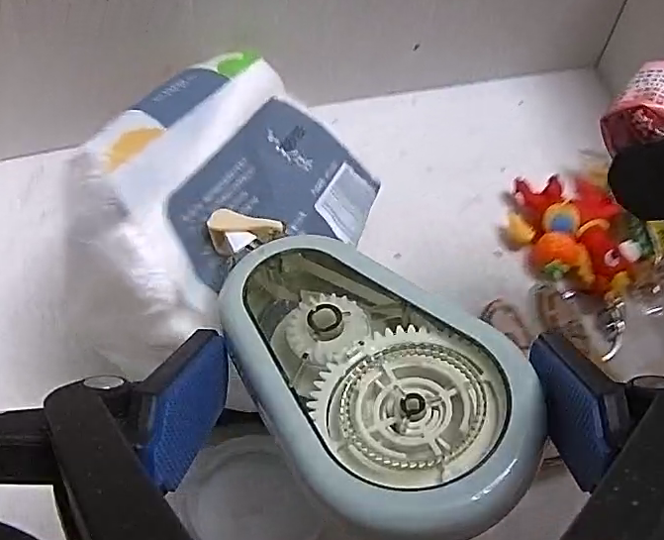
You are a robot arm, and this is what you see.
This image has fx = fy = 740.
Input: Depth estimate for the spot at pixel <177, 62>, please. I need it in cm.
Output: 25.9 centimetres
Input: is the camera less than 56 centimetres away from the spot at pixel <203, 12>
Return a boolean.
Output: true
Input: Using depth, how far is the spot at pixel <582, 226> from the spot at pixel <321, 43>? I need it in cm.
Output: 11.9 centimetres
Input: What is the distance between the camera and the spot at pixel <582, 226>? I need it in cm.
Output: 26.4 centimetres
